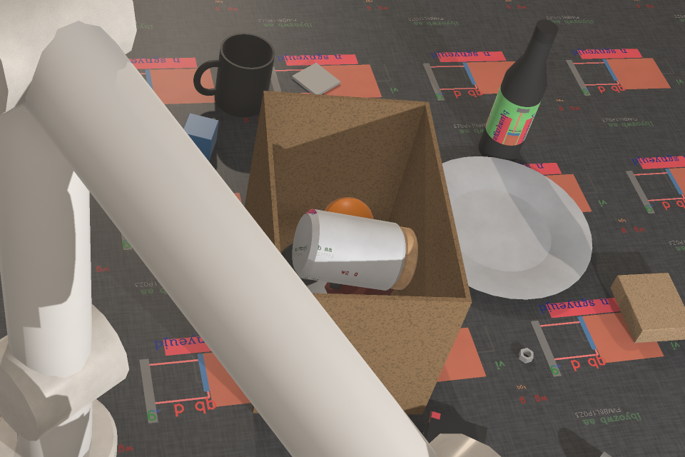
Would the bottle go between two walls 0.4 ft apart? Reply YES or NO. YES
distance from camera to the jar? [feet] Round it. 4 ft
Does the jar surpass 0.11 ft in width? Reply YES or NO. YES
